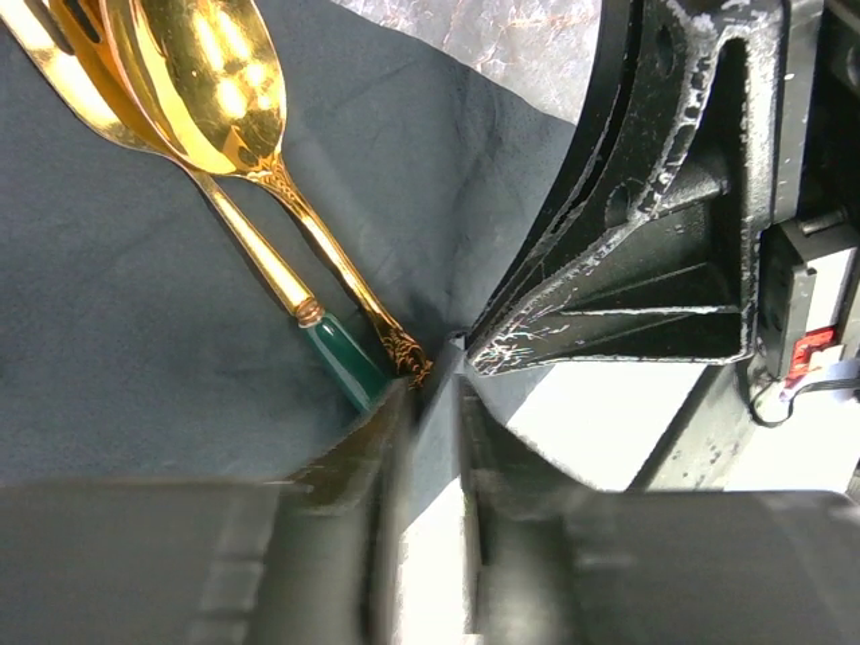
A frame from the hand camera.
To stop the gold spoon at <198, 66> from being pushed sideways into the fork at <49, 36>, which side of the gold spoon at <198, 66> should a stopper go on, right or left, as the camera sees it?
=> left
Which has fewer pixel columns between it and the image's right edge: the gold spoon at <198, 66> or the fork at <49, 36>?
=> the gold spoon
